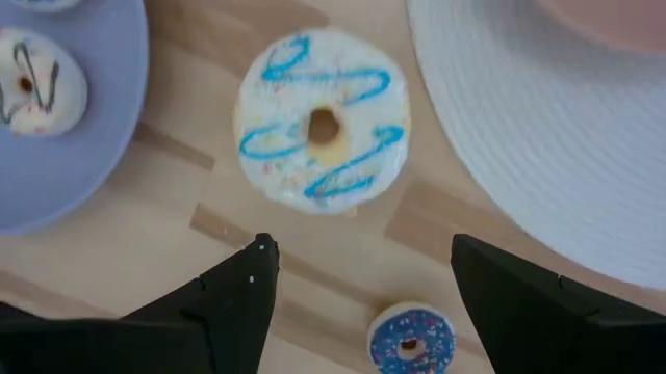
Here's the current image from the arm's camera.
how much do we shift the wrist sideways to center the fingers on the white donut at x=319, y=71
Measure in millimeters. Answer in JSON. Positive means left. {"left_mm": 16}
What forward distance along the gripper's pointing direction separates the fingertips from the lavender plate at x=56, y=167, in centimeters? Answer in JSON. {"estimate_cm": 7.1}
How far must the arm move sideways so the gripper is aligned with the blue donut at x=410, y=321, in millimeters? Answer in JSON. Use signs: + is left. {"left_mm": -32}
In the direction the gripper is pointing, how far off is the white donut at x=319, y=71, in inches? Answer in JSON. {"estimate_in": 2.1}
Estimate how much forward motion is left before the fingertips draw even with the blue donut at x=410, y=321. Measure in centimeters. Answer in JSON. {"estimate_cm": 5.2}
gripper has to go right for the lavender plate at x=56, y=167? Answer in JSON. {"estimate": false}
